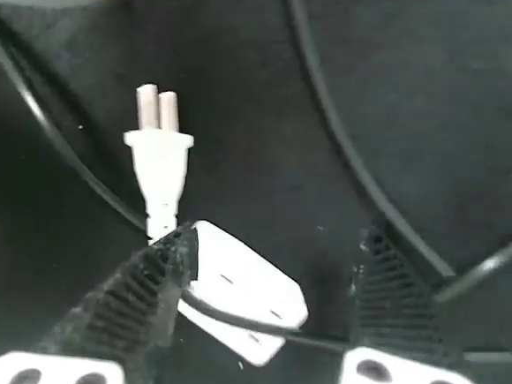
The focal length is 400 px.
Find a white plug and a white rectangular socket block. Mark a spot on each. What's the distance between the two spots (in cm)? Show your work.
White plug: pixel (160, 148), depth ~ 15.0 cm
White rectangular socket block: pixel (238, 282), depth ~ 16.4 cm
Offset across the image ~ 6.1 cm
Depth offset = 16.4 - 15.0 = 1.4 cm
Distance = sqrt(offset across the image**2 + depth offset**2) = sqrt(6.1**2 + 1.4**2) = 6.3 cm
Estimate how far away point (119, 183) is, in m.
0.156
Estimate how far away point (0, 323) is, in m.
0.169
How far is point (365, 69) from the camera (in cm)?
14.7
